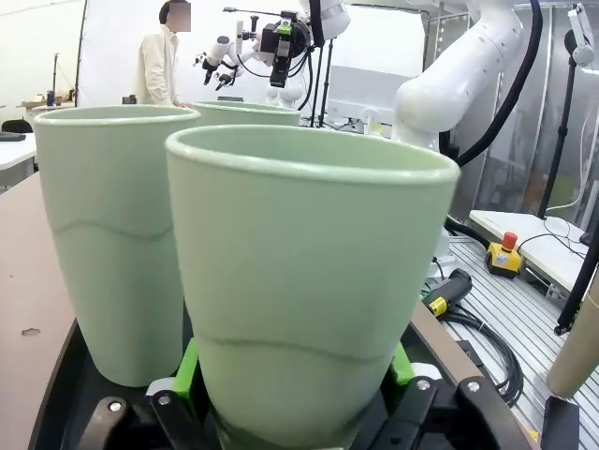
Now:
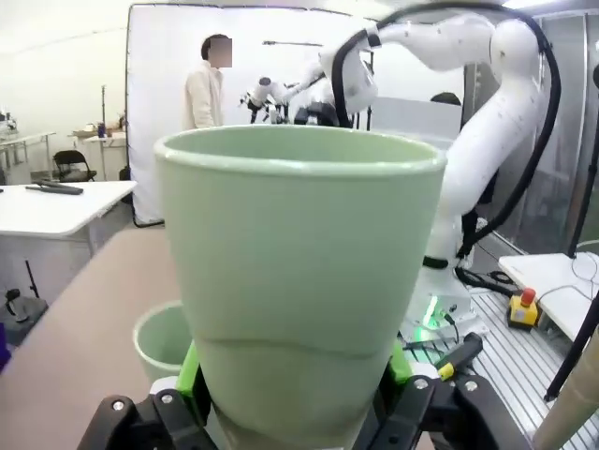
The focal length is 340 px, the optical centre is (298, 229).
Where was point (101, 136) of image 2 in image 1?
[50, 104]
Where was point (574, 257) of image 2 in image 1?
[544, 219]
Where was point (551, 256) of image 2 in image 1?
[521, 215]
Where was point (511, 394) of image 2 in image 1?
[509, 335]
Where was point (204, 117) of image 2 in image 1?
[155, 79]
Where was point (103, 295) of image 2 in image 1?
[30, 206]
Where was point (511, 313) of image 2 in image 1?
[492, 259]
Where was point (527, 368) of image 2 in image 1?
[519, 312]
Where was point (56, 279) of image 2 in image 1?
out of view
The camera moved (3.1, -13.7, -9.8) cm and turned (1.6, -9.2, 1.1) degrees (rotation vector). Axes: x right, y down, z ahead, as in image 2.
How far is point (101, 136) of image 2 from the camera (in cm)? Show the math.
Same point in image 1: (50, 104)
Lens distortion: too large to triangulate
Estimated depth ≈ 299.6 cm
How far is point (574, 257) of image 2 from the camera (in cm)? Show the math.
Same point in image 1: (544, 219)
Lens distortion: too large to triangulate
Estimated depth ≈ 97.2 cm
